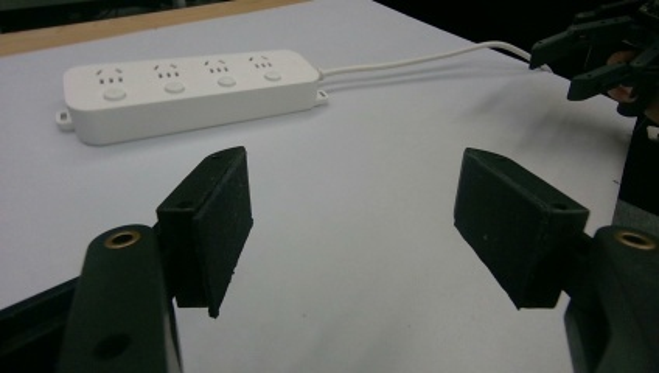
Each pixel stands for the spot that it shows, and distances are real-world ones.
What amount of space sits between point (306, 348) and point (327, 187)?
0.121 m

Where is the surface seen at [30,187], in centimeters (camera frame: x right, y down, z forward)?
(-19.5, 0.0, 21.7)

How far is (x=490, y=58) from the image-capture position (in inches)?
20.16

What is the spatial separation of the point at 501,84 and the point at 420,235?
316mm

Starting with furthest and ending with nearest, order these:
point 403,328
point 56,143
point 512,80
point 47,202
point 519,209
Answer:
point 512,80 > point 56,143 > point 47,202 > point 403,328 > point 519,209

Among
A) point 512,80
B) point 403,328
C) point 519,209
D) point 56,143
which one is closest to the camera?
point 519,209

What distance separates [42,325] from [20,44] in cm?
46.8

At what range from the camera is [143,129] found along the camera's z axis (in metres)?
0.262

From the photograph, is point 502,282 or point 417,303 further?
point 417,303

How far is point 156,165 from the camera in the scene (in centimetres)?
24.9

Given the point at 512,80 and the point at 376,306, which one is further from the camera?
the point at 512,80

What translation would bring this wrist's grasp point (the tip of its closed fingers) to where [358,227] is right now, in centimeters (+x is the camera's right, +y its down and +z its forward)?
(1.0, 2.6, 12.4)

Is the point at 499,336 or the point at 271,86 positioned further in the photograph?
the point at 271,86

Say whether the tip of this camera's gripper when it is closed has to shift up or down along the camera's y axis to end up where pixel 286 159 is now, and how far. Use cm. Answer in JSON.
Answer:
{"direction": "up", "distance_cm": 2.4}

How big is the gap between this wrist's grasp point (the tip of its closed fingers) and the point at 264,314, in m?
0.106

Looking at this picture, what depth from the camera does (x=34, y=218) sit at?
202 mm

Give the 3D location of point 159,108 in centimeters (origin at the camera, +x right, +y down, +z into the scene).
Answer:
(-13.0, -6.0, 25.7)

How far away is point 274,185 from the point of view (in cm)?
25.2

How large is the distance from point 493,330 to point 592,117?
0.371 metres

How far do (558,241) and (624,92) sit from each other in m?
0.361

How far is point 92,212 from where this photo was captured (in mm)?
211

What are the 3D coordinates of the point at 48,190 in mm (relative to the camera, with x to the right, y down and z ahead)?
(-183, 2, 218)

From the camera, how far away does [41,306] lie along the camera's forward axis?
63 millimetres

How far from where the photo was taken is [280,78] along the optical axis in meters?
0.305

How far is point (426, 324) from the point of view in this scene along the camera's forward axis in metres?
0.191

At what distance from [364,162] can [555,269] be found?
216 mm

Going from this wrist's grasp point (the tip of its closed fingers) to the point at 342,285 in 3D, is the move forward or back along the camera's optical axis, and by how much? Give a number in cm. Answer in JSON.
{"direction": "forward", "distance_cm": 8.9}
